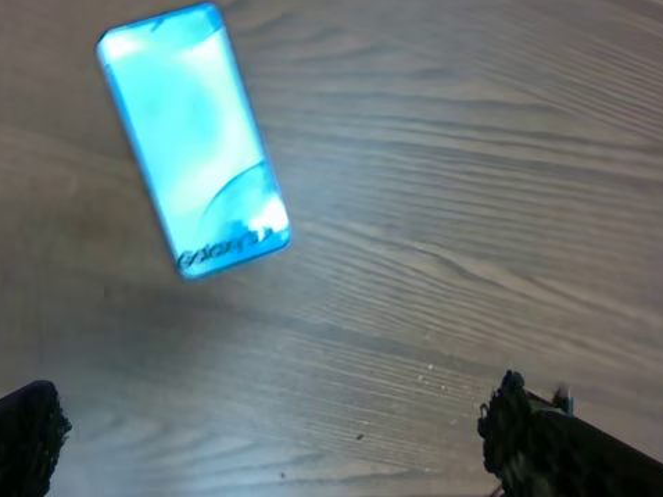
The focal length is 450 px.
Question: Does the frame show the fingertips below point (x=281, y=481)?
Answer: No.

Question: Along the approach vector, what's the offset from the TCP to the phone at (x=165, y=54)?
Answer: Roughly 22 centimeters.

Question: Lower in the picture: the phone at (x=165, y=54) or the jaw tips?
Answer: The jaw tips.

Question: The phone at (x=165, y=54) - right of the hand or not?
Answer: no

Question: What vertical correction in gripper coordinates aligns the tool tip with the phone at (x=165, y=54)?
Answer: Up by 6 centimeters.

